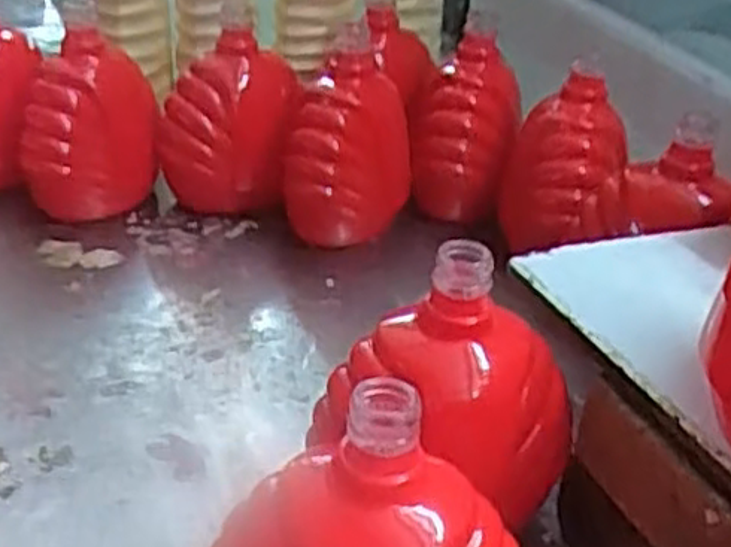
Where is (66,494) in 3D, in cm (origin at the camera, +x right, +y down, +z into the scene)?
(-17.0, 12.5, 55.0)

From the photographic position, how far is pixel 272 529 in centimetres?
39.8

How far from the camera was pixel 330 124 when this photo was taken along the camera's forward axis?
0.771 m

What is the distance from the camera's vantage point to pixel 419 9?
0.890m

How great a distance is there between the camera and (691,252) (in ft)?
1.900

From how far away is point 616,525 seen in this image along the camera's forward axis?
1.640 feet

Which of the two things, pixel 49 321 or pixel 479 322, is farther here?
pixel 49 321

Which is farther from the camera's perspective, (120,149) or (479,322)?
(120,149)

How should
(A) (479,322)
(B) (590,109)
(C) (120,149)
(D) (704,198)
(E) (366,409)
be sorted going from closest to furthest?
(E) (366,409) < (A) (479,322) < (D) (704,198) < (B) (590,109) < (C) (120,149)

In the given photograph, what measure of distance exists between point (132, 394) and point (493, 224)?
12.80 inches

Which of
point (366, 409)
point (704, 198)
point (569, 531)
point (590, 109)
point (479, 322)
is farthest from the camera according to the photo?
point (590, 109)

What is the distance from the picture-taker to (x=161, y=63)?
88.8 centimetres

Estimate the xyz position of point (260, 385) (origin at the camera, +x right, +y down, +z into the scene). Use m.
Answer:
(-0.070, 0.075, 0.651)

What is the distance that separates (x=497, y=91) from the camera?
2.650 feet

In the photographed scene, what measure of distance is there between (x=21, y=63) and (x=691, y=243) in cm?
52.6

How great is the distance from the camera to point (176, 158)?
0.846 m

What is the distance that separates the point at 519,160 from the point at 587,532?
333 mm

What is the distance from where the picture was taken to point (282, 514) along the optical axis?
0.397 meters

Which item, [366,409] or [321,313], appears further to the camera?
[321,313]

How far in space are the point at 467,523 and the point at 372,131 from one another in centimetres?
45.9

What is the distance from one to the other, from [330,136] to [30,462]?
335mm

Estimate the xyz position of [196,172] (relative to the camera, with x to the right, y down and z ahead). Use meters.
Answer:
(-0.149, -0.089, 0.859)

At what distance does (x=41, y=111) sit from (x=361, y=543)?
20.70 inches
